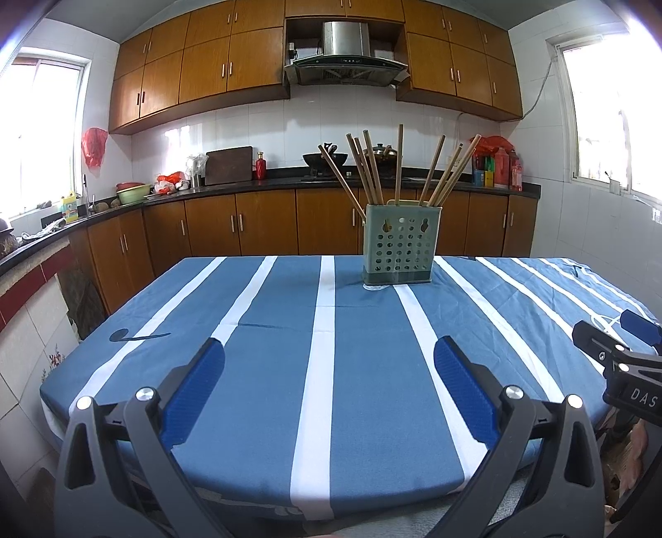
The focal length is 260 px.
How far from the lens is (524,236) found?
5.345 ft

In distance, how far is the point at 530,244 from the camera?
1.655 metres

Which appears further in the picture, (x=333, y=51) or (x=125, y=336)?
(x=333, y=51)

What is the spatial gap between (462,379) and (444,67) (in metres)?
2.175

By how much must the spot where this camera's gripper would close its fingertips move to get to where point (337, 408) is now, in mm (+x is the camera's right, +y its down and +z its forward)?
(7, 91, 77)

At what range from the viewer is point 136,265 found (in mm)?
1390

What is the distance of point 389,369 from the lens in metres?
0.252

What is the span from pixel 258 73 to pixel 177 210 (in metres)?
1.113

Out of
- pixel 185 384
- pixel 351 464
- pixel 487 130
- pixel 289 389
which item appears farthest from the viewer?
pixel 487 130

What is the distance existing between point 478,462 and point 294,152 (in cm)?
211.8

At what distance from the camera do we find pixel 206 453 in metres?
0.149

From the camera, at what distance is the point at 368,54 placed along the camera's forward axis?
135.5 centimetres

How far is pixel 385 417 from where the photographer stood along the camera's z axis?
0.194m

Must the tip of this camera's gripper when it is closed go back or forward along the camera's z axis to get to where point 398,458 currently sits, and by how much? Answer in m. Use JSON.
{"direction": "forward", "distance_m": 0.023}

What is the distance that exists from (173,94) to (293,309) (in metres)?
2.023

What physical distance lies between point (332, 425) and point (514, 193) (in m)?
2.047

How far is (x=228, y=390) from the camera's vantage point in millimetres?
220

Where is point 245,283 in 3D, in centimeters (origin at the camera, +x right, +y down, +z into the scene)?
(-15.9, 2.4, 45.9)

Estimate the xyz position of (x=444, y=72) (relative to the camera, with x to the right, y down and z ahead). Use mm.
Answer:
(868, -1498, 1343)

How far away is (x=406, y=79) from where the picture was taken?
4.736 ft

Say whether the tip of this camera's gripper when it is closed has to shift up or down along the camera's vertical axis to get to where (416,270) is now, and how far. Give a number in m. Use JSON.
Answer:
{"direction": "up", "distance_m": 0.035}

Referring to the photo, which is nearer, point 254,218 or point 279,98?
point 254,218

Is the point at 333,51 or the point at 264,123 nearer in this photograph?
the point at 333,51

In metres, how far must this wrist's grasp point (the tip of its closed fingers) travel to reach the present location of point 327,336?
0.188

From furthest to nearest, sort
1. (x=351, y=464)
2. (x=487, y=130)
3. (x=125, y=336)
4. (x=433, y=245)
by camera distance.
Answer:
(x=487, y=130) → (x=433, y=245) → (x=125, y=336) → (x=351, y=464)

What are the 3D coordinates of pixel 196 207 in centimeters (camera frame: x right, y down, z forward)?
(-87.4, -40.7, 146.4)

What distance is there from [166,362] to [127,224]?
63.14 inches
